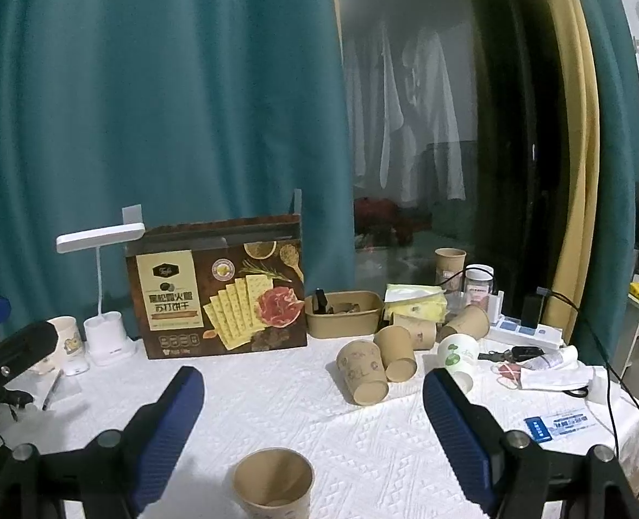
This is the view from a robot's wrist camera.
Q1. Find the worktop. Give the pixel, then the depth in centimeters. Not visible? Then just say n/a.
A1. x=361, y=459, 36 cm

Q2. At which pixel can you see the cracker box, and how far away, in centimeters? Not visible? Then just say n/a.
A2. x=219, y=296, 60 cm

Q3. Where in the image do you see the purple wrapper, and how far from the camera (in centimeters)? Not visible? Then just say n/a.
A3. n/a

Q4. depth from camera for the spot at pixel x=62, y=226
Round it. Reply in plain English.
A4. Looking through the camera, the spot at pixel x=62, y=226 is about 58 cm away.

